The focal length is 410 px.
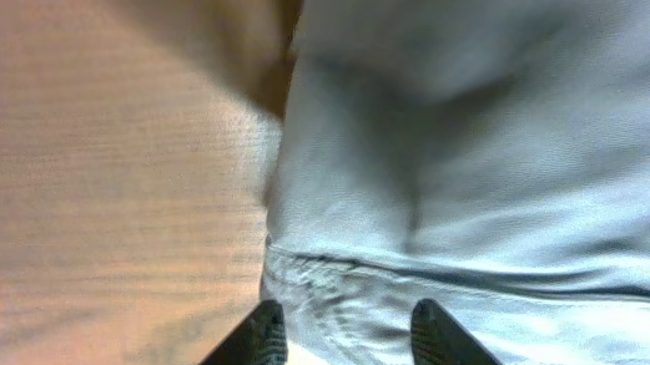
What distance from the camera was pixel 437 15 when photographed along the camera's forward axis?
102mm

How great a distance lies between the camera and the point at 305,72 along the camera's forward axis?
0.113m

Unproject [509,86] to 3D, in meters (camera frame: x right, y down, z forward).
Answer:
(0.052, -0.027, 0.111)

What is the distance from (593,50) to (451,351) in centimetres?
9.3

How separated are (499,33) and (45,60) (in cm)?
12.5

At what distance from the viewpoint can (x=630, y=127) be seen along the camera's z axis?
117 mm

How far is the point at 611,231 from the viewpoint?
0.134 meters

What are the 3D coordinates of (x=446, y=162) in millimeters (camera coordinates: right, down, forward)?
(37, -6, 122)

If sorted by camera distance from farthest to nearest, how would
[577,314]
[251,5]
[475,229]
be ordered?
[577,314] → [475,229] → [251,5]

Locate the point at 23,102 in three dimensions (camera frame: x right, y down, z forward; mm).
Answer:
(-88, -24, 123)

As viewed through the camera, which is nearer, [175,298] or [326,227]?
[326,227]

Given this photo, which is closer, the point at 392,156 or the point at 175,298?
the point at 392,156

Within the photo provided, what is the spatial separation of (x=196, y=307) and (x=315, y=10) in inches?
5.02

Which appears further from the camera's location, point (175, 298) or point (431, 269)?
point (175, 298)

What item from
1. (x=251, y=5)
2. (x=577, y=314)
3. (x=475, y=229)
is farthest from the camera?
(x=577, y=314)

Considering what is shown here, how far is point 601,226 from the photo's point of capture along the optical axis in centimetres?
13.3

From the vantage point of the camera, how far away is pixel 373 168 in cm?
12.6

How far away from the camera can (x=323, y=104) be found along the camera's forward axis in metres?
0.117

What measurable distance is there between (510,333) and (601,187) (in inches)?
2.82

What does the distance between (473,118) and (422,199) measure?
1.18 inches

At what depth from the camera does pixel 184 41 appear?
0.113 metres

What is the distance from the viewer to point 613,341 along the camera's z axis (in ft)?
0.541

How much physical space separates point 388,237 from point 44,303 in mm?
141
